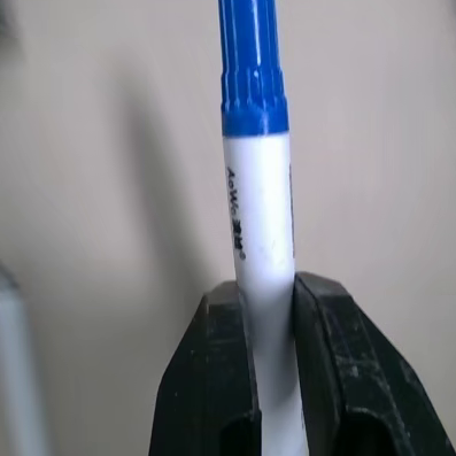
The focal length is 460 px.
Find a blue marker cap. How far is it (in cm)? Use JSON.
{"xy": [255, 102], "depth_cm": 8.6}
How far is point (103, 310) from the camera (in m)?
0.14
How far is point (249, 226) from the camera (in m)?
0.09
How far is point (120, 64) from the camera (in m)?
0.14
